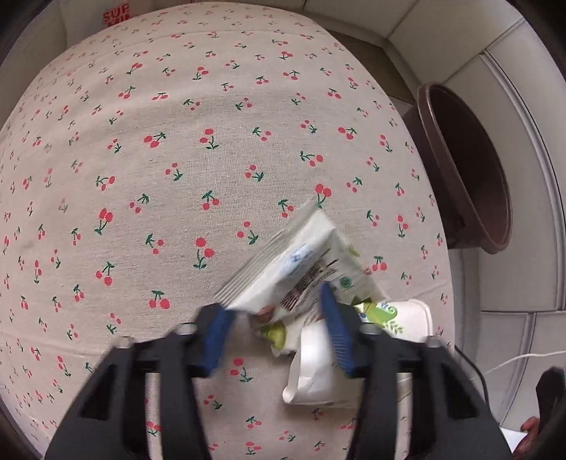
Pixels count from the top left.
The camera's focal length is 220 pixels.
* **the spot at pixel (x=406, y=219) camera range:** 16.0 cm.
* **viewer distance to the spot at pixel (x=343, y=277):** 10.8 cm.
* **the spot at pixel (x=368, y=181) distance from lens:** 15.7 cm.
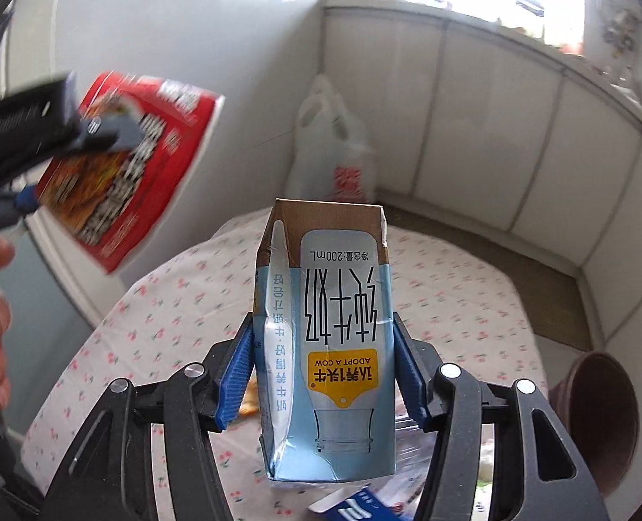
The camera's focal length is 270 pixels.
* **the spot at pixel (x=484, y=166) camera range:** 72.3 cm.
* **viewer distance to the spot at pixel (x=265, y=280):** 10.3 cm.
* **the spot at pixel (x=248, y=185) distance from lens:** 69.8 cm.
